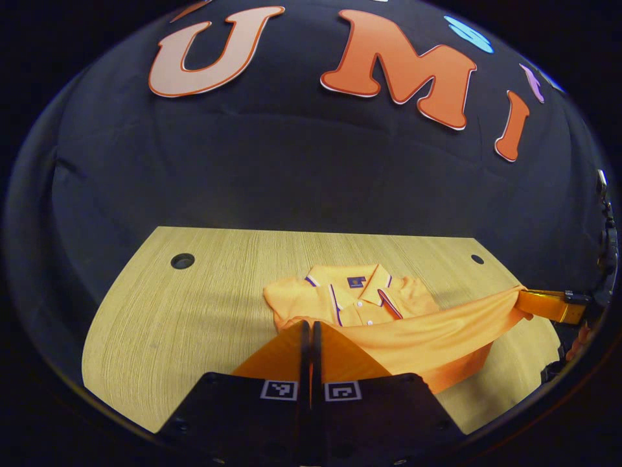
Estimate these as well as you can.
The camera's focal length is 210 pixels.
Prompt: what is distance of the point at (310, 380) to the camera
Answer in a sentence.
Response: The camera is separated from the point at (310, 380) by 7.0 centimeters.

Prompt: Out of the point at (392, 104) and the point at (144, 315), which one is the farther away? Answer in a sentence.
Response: Given the point at (392, 104) and the point at (144, 315), the farther one from the lens is the point at (392, 104).

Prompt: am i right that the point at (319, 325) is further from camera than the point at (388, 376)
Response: yes

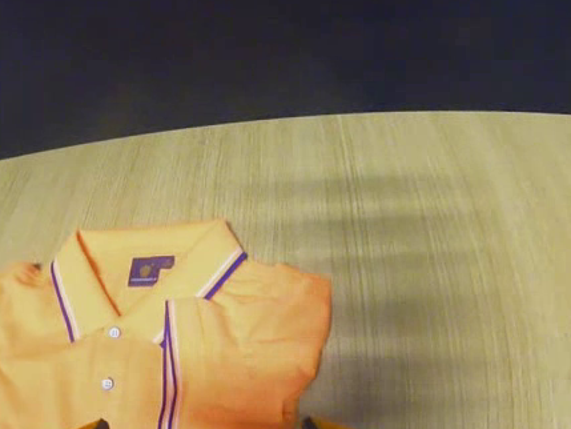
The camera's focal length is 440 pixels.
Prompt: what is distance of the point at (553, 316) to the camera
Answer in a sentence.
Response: The camera is separated from the point at (553, 316) by 27.9 centimeters.

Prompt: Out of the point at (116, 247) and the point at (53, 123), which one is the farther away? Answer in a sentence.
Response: Given the point at (116, 247) and the point at (53, 123), the farther one from the lens is the point at (53, 123).

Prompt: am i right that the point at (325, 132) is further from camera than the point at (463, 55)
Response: yes

